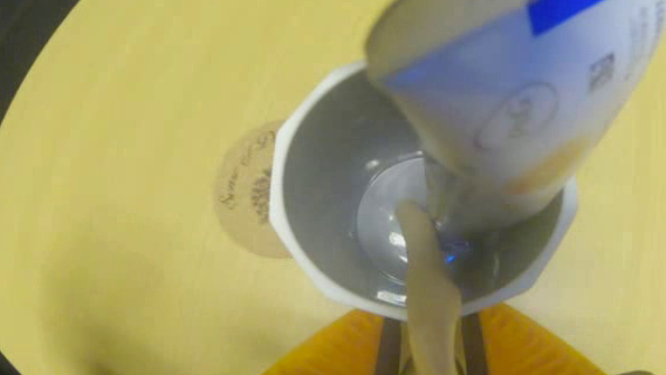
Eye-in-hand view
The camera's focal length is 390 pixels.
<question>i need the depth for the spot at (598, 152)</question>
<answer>17.7 cm.</answer>
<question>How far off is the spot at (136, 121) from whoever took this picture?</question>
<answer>26.8 cm.</answer>
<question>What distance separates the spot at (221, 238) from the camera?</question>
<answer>22.2 cm.</answer>
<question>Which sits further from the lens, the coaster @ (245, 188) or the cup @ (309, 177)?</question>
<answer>The coaster.</answer>
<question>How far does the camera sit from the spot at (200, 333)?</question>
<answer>20.9 cm.</answer>
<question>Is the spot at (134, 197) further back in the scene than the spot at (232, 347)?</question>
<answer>Yep.</answer>
